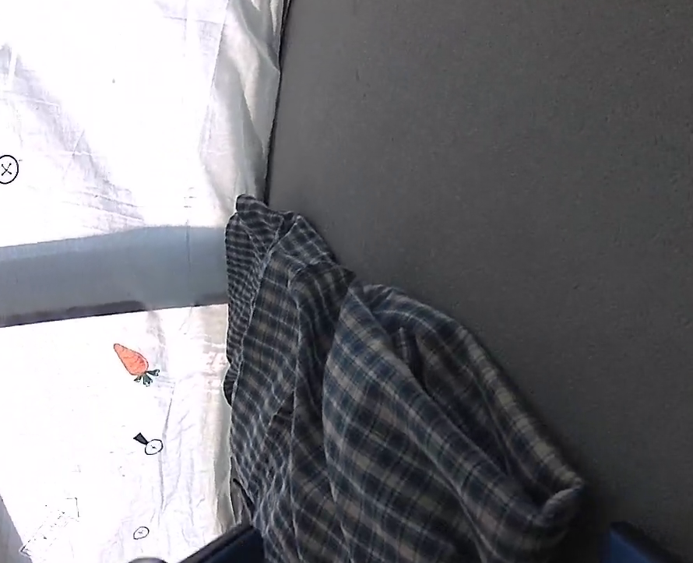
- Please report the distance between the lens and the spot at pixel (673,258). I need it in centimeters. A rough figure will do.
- ~12 centimeters.
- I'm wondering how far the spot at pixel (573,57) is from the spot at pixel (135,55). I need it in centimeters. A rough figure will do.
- ~44 centimeters.
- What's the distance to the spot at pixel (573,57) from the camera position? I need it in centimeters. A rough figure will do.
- ~15 centimeters.
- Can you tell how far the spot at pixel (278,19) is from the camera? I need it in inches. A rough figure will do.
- ~19 inches.
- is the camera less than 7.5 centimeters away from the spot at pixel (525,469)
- No.
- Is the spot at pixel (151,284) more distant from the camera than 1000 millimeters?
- No.
